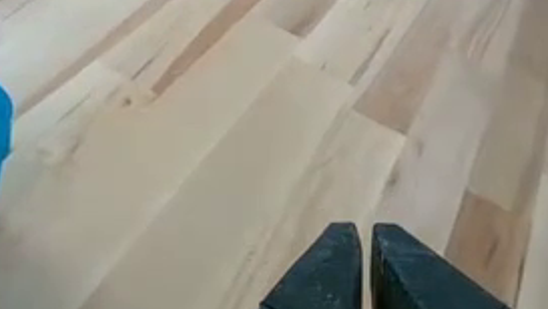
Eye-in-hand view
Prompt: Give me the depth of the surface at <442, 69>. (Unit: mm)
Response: Approximately 462 mm.

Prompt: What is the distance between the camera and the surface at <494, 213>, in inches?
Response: Approximately 14.6 in.

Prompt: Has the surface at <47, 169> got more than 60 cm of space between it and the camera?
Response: No.

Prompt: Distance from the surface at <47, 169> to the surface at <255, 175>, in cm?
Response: Approximately 10.3 cm.

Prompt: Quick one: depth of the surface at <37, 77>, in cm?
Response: Approximately 35.5 cm.

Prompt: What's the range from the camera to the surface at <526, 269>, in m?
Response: Approximately 0.347 m.

